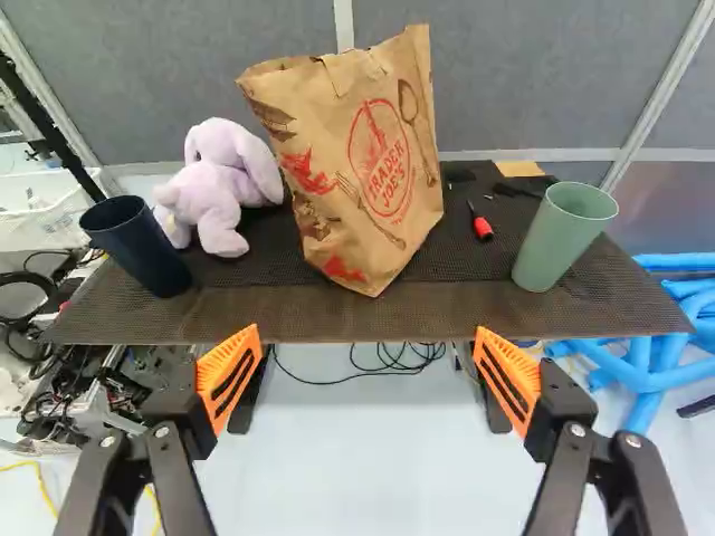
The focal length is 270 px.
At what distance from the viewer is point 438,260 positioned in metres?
0.541

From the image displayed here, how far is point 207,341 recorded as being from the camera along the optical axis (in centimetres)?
43.6

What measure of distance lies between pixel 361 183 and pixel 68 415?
883 mm

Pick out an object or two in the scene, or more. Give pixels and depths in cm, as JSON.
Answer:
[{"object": "green cup", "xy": [559, 247], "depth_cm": 39.2}, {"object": "paper bag", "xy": [369, 168], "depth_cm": 43.7}, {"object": "purple plush toy", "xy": [215, 190], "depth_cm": 52.6}]

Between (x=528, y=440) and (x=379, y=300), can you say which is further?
(x=379, y=300)

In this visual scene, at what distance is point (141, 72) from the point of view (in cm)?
79.8

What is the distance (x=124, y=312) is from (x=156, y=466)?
0.545 metres

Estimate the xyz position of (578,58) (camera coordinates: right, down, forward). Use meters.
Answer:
(0.589, -0.613, 0.715)

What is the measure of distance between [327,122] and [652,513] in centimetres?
41.4

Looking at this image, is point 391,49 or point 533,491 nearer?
point 391,49

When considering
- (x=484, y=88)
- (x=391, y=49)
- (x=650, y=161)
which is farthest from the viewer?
(x=650, y=161)

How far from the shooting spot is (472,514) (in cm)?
75.2

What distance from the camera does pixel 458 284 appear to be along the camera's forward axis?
495 mm

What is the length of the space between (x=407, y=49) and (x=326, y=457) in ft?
3.513

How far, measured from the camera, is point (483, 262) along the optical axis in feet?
1.740

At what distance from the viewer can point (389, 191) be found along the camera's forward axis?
485 millimetres

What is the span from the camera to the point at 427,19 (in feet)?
2.179

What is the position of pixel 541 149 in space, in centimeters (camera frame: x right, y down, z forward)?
(58.6, -43.5, 88.3)
